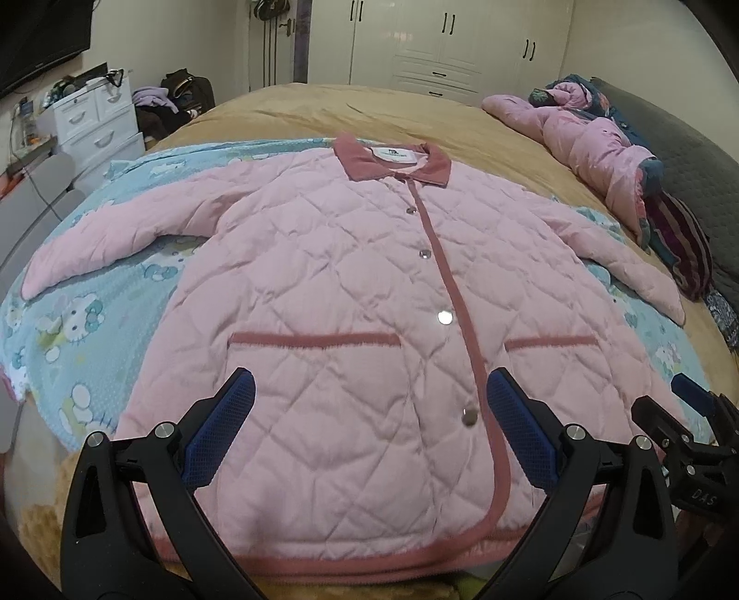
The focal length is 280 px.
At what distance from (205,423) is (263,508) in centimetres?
12.1

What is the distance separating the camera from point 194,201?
1.069 feet

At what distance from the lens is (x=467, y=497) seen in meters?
0.15

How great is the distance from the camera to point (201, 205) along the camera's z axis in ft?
1.07

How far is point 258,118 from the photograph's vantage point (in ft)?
2.45

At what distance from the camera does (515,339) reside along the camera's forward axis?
0.803 ft

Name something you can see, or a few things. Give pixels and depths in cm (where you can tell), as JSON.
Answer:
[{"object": "large pink quilted jacket", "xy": [351, 286], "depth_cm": 27.2}, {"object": "tan cover", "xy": [370, 111], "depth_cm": 90.7}, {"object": "light blue cartoon blanket", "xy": [69, 333]}]

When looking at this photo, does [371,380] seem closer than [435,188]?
Yes

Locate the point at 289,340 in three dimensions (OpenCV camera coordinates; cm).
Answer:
(-6.3, 3.7, 21.7)

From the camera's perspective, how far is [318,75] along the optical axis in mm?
2013

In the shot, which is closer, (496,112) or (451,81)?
(496,112)

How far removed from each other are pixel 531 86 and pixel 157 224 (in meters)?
3.08

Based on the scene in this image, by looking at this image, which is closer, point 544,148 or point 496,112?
point 544,148

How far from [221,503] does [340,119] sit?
93.4 centimetres

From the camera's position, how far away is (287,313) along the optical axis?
238mm

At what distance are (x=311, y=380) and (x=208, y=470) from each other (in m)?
0.14

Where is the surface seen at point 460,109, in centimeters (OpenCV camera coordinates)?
(49.8, -101.7, 126.8)

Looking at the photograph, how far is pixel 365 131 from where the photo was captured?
68.5cm
